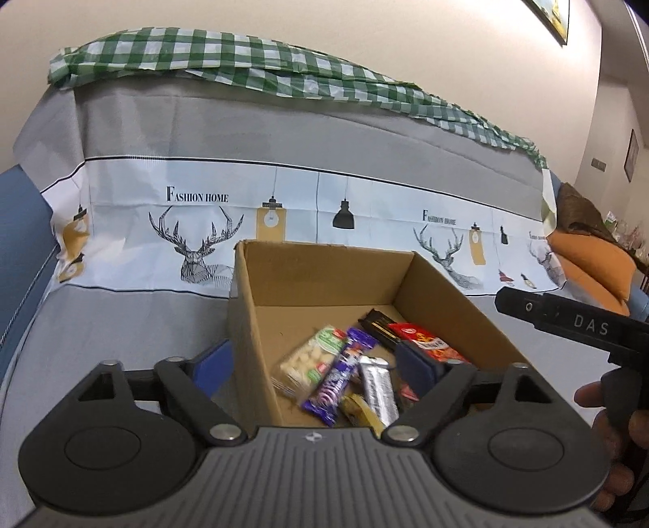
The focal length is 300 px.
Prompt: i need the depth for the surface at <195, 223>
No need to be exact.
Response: 556 millimeters

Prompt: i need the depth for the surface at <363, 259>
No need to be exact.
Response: 435 millimeters

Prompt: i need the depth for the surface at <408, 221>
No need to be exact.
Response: 742 millimeters

